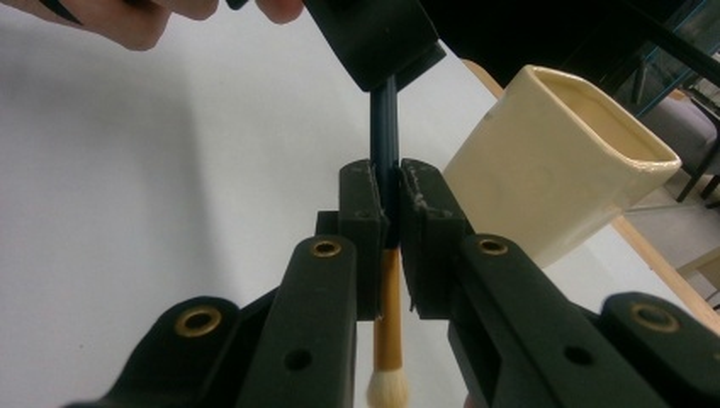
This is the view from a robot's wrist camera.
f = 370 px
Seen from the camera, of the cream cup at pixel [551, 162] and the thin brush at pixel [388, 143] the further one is the cream cup.
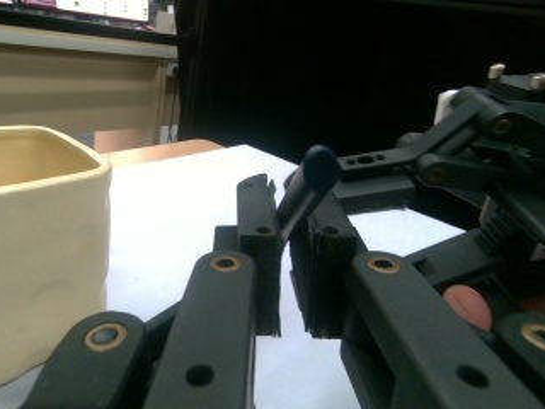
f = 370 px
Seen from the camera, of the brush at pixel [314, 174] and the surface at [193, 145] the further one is the surface at [193, 145].
